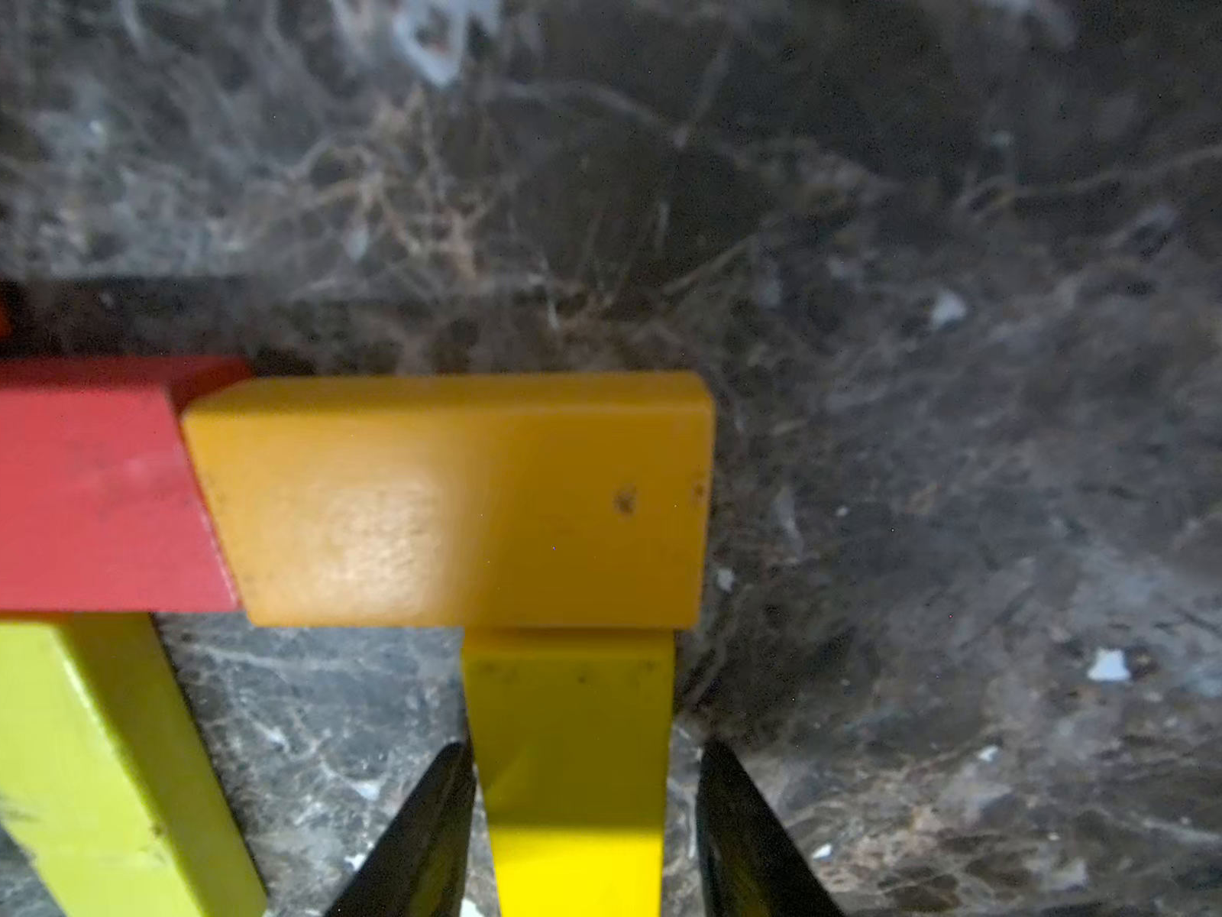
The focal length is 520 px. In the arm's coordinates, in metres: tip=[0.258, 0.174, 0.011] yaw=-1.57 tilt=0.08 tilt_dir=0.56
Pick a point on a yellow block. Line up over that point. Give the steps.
Yellow block: pixel (569, 695)
Going straight down, the gripper lands at: (583, 761)
Gap right in the image: about -0.002 m
Gap up in the image: about 0.027 m
Image right, in the arm's axes = (cos(yaw), sin(yaw)) = (cos(-1.57), sin(-1.57)) = (0.001, -1.000)
Image up, in the arm's axes = (-sin(yaw), cos(yaw)) = (1.000, 0.001)
Move = gap right * image right + gap up * image up = -0.002 * (0.001, -1.000) + 0.027 * (1.000, 0.001) = (0.027, 0.002) m
Goal = tip + move = (0.258, 0.174) + (0.027, 0.002) = (0.285, 0.176) m
Length of the move = sqrt(0.027^2 + 0.002^2) = 0.027 m
Lined up before the move (within 0.02 m)? 0.027 >= 0.02, so no
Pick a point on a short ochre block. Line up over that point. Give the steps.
Short ochre block: pixel (477, 501)
Going straight down, the gripper lands at: (583, 761)
Gap right in the image: about -0.013 m
Gap up in the image: about 0.055 m
Image right, in the arm's axes = (cos(yaw), sin(yaw)) = (cos(-1.57), sin(-1.57)) = (0.001, -1.000)
Image up, in the arm's axes = (-sin(yaw), cos(yaw)) = (1.000, 0.001)
Move = gap right * image right + gap up * image up = -0.013 * (0.001, -1.000) + 0.055 * (1.000, 0.001) = (0.055, 0.013) m
Goal = tip + move = (0.258, 0.174) + (0.055, 0.013) = (0.313, 0.187) m
Length of the move = sqrt(0.055^2 + 0.013^2) = 0.057 m
Lined up before the move (within 0.02 m)? 0.057 >= 0.02, so no
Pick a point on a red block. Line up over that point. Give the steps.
Red block: pixel (30, 501)
Going straight down, the gripper lands at: (583, 761)
Gap right in the image: about -0.070 m
Gap up in the image: about 0.054 m
Image right, in the arm's axes = (cos(yaw), sin(yaw)) = (cos(-1.57), sin(-1.57)) = (0.001, -1.000)
Image up, in the arm's axes = (-sin(yaw), cos(yaw)) = (1.000, 0.001)
Move = gap right * image right + gap up * image up = -0.070 * (0.001, -1.000) + 0.054 * (1.000, 0.001) = (0.054, 0.070) m
Goal = tip + move = (0.258, 0.174) + (0.054, 0.070) = (0.312, 0.244) m
Length of the move = sqrt(0.054^2 + 0.070^2) = 0.088 m
Lined up before the move (within 0.02 m)? 0.088 >= 0.02, so no
